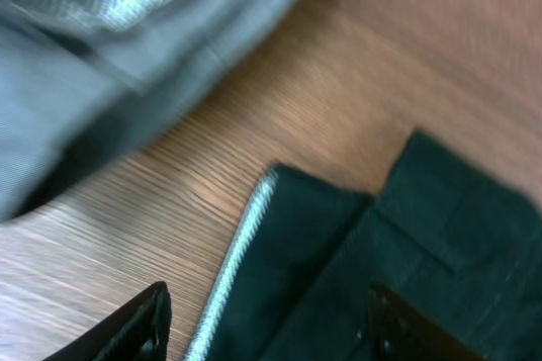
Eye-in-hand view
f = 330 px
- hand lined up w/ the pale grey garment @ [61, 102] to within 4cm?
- No
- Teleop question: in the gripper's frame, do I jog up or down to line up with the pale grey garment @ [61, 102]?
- In the gripper frame, pointing straight at the pale grey garment @ [61, 102] requires the gripper to move up.
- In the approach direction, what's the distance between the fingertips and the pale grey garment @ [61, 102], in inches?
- Along the gripper's pointing direction, the pale grey garment @ [61, 102] lies ahead of the fingertips by 0.7in.
